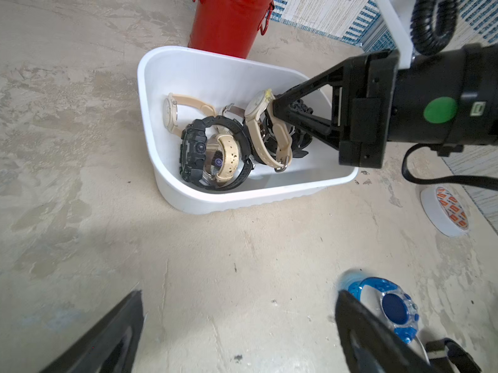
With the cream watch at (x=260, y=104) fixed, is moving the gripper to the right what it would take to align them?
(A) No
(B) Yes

(B)

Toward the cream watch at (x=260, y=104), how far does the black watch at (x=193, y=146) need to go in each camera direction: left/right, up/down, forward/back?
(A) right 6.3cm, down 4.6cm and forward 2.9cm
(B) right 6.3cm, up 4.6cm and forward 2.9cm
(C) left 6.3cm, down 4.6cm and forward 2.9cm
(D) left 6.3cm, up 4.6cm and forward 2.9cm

(B)

